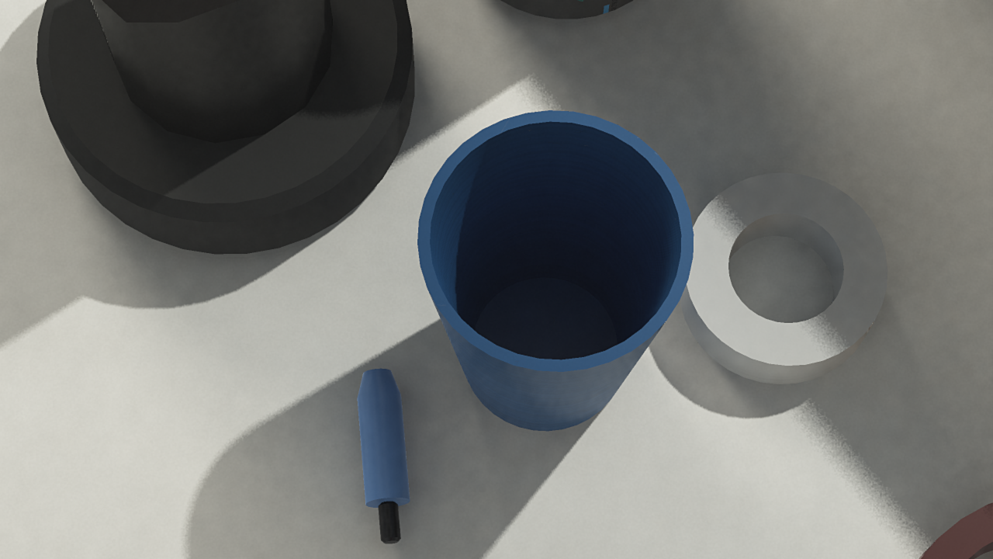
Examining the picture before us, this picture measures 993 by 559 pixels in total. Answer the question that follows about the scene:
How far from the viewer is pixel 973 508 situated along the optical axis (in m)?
0.620

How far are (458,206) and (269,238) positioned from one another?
0.084m

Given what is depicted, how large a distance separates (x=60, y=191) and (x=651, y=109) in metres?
0.173

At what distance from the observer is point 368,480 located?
0.611m

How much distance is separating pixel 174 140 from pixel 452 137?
8.5 cm

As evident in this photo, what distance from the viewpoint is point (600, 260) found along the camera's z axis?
61.3 cm

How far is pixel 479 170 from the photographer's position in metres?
0.561

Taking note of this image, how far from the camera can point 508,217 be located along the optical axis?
23.41 inches

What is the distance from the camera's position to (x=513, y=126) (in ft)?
1.808

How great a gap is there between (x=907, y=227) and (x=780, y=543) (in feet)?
0.330

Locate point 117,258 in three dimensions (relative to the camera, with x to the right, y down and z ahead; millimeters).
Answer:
(-108, -6, 641)

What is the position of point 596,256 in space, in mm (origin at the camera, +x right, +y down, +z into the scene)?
(27, -6, 612)

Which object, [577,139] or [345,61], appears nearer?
[577,139]

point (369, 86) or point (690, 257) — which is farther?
point (369, 86)

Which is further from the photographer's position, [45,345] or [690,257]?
[45,345]

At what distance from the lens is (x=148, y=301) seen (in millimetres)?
637

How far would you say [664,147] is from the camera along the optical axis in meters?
0.653

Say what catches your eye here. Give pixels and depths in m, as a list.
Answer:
- cup (553, 262): 0.626 m
